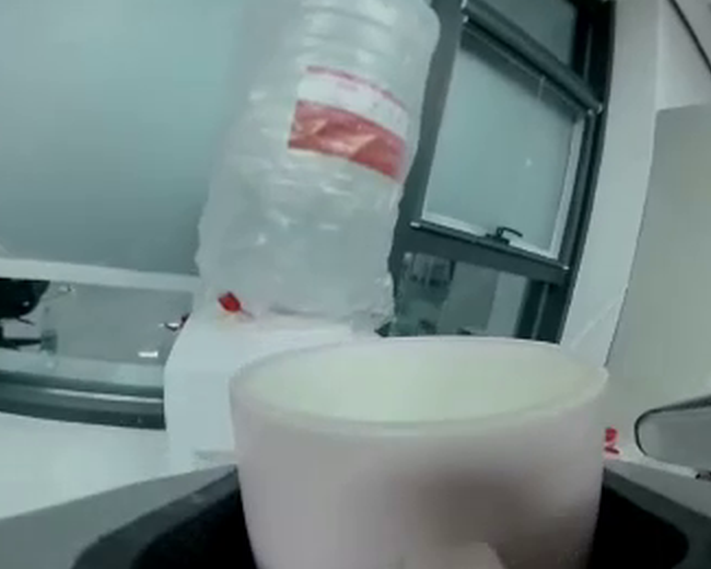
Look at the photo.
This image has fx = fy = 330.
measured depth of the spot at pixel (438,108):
925 mm
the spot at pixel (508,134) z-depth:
1122 mm
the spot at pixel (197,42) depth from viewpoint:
751 mm
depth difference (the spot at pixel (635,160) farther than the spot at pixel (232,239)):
667 mm
